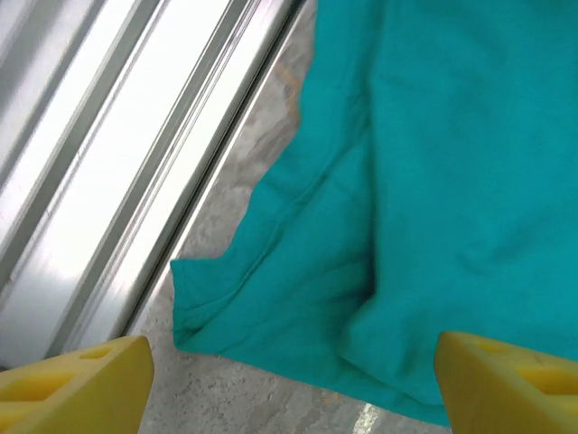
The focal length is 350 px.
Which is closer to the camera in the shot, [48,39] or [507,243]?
[48,39]

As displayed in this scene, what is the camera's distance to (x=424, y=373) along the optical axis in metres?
0.13

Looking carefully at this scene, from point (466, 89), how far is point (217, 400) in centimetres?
15.8

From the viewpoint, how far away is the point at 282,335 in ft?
0.44

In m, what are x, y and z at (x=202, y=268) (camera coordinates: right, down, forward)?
(-0.032, 0.019, 0.130)

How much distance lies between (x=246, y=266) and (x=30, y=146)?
8.9 centimetres

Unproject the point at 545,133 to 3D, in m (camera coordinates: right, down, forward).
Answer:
(0.108, -0.036, 0.148)

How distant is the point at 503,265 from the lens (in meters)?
0.15

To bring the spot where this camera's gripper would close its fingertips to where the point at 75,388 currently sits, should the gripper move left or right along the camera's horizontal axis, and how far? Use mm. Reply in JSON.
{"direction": "left", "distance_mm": 41}

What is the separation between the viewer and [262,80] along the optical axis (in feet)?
0.45

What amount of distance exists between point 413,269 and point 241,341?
7.1 cm

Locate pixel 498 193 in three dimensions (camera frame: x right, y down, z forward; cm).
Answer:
(8.7, -1.0, 14.5)

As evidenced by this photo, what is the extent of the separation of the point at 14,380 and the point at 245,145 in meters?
0.10

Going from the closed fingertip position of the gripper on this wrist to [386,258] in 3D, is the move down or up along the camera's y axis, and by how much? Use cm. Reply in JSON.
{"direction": "up", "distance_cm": 2.0}

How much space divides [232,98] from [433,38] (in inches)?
3.25

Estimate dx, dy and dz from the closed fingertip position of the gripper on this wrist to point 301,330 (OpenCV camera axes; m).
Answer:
(0.003, 0.008, 0.042)

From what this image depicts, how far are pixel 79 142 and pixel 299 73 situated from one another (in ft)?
0.28

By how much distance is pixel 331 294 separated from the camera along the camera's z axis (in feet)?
0.44

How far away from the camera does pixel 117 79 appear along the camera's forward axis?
0.13m

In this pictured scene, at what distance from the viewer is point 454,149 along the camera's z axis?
0.457 feet

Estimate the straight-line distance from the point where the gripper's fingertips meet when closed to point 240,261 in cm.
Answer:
4.6

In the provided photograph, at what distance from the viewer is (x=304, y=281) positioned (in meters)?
0.13

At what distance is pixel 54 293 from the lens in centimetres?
12.8
